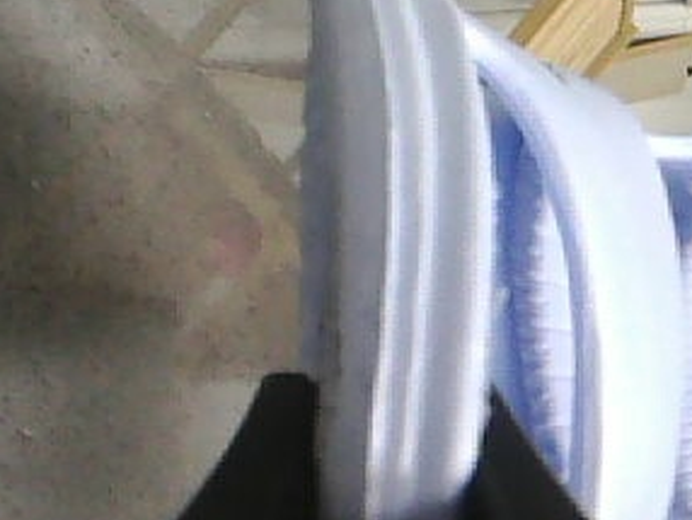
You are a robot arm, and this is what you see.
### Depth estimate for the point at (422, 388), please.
9.7 centimeters

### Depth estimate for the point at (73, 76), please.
45.5 centimeters

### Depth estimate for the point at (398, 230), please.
10.0 centimeters

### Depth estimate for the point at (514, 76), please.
14.8 centimeters

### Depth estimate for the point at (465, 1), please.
132.3 centimeters

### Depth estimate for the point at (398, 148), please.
10.3 centimeters

